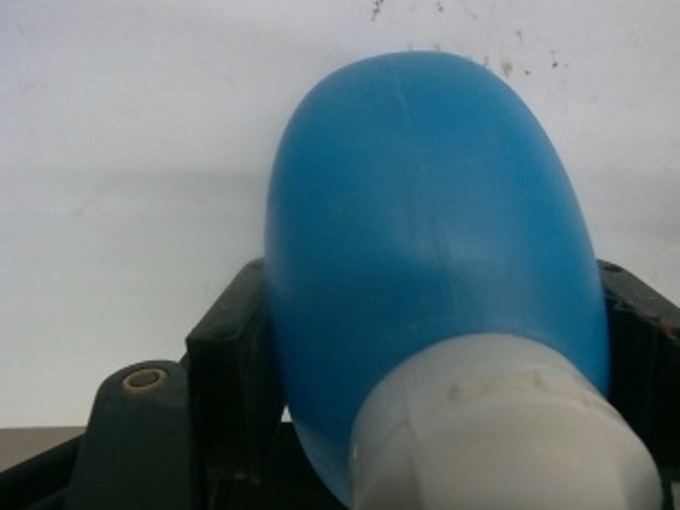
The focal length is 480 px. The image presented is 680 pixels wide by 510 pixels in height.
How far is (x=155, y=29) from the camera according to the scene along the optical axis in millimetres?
211

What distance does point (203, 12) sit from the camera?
209mm

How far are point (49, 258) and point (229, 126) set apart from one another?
0.11 m

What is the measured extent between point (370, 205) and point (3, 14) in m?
0.21

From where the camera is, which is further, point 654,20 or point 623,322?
point 654,20

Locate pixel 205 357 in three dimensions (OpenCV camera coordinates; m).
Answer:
(-0.020, 0.016, 0.076)

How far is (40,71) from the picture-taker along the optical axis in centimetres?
21.7

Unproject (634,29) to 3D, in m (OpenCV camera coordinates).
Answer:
(0.139, -0.107, 0.213)

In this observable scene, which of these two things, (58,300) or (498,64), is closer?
(498,64)

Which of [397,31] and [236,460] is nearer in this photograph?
[236,460]

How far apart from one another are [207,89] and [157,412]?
18.5cm

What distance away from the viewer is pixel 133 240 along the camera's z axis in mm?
243

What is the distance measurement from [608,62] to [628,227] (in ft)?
0.29

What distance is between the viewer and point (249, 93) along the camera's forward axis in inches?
8.68

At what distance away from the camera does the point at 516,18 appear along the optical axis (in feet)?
0.69

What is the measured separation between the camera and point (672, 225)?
24.9 cm

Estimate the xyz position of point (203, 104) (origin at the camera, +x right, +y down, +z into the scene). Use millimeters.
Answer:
(-61, -68, 222)

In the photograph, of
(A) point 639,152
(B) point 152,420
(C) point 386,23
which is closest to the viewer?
(B) point 152,420

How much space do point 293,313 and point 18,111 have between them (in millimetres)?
206

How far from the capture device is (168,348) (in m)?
0.26

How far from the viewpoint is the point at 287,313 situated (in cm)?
8.4

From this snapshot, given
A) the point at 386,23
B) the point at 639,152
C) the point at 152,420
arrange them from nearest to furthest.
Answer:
1. the point at 152,420
2. the point at 386,23
3. the point at 639,152
